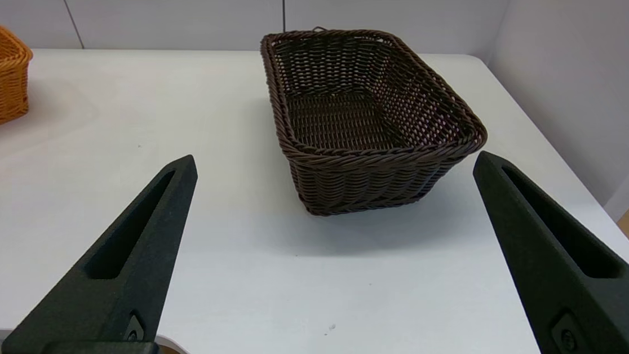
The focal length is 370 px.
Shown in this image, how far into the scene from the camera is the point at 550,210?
103mm

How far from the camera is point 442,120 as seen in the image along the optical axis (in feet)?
1.441

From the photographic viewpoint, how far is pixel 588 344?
3.13 inches

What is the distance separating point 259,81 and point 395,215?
0.381 metres

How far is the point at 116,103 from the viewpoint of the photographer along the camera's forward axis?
576 mm

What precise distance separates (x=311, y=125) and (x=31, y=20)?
66.0 centimetres

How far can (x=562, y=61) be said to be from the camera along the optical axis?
59.0cm

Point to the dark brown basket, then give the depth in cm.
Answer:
(359, 116), 55.1 cm

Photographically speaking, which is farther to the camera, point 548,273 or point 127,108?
point 127,108

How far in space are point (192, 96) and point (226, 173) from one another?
0.738 ft

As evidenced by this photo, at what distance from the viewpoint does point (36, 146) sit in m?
0.469

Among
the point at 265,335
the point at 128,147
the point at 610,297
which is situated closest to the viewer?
the point at 610,297

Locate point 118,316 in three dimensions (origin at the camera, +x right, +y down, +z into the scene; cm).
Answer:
(-3.9, 2.8, 6.6)

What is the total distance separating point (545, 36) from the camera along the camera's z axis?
62.6 centimetres

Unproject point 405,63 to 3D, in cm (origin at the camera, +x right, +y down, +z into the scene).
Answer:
(12.4, -15.6, 51.9)

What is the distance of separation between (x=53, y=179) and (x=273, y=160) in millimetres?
289

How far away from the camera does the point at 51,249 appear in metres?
0.341

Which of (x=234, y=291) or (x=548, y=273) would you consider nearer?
(x=548, y=273)
